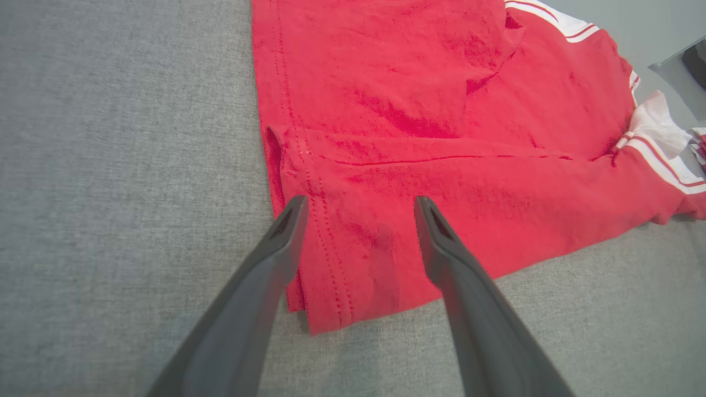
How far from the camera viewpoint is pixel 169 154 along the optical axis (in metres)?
0.12

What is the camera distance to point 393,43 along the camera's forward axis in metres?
0.18

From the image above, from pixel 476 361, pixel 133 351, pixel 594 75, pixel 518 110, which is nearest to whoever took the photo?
pixel 476 361

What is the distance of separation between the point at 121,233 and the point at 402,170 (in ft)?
0.41

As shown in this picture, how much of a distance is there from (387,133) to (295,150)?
55mm

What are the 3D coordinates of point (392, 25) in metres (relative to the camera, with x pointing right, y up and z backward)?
(0.026, 0.112, -0.179)

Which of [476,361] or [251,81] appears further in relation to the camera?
[251,81]

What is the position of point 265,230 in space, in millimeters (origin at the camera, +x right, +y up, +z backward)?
(-38, -17, -117)

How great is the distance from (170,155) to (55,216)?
45 millimetres

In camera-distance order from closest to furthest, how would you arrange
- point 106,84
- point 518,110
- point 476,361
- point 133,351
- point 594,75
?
point 476,361, point 133,351, point 106,84, point 518,110, point 594,75

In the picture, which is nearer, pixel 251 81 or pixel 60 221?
pixel 60 221

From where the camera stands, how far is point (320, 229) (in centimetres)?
12.3

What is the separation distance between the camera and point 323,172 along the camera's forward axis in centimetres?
13.1

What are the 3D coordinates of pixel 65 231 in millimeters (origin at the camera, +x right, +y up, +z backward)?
(-106, -15, -95)

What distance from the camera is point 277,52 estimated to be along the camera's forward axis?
14.8cm

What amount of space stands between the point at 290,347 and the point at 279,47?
0.15m

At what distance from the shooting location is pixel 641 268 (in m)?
0.20

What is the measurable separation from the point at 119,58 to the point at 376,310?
167 millimetres

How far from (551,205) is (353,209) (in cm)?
13.0

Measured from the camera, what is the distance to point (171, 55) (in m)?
0.13

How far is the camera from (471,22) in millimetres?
193

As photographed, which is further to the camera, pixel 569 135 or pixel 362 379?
pixel 569 135

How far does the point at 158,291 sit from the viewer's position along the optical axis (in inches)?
3.88
